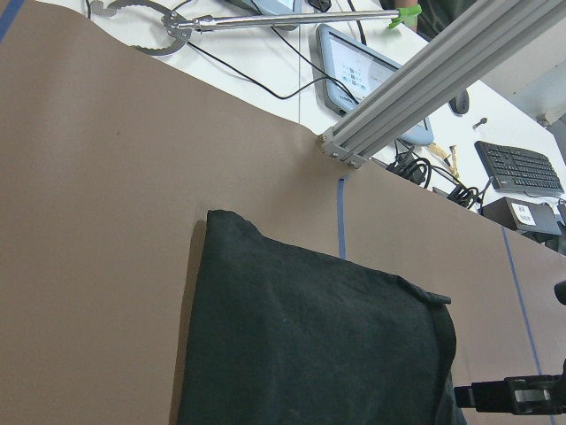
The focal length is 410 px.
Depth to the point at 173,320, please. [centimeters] About 35.3 cm.
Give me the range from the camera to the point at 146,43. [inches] It's about 23.6 in away.
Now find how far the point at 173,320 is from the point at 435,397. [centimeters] Around 32.2 cm.
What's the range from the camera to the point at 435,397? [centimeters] 47.8 cm, roughly.
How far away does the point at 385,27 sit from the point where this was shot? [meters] I'd estimate 1.095 m.
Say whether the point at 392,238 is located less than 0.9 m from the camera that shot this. yes
